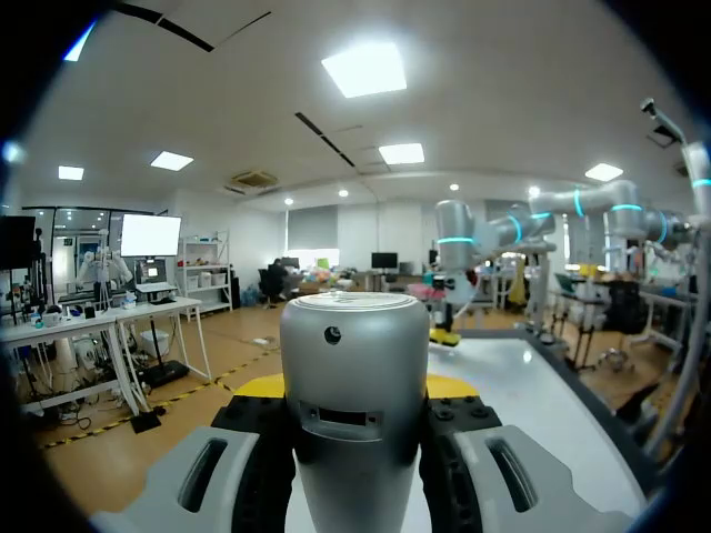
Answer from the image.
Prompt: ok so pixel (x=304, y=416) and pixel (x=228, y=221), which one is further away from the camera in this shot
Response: Pixel (x=228, y=221) sits farther back.

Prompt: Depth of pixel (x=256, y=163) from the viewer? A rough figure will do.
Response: Close to 3.2 meters.

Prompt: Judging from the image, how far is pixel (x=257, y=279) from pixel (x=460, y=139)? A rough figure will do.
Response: roughly 5.1 meters

